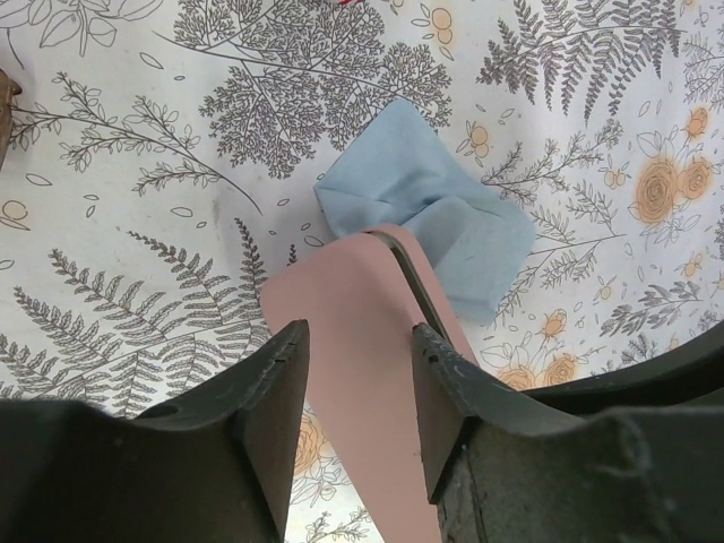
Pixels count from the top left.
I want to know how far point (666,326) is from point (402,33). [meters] 0.294 meters
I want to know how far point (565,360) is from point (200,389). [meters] 0.273 meters
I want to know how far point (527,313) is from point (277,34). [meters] 0.209 meters
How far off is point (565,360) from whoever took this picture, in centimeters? 29.8 centimeters
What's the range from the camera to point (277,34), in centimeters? 18.7 centimeters
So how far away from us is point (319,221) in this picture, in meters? 0.211 meters
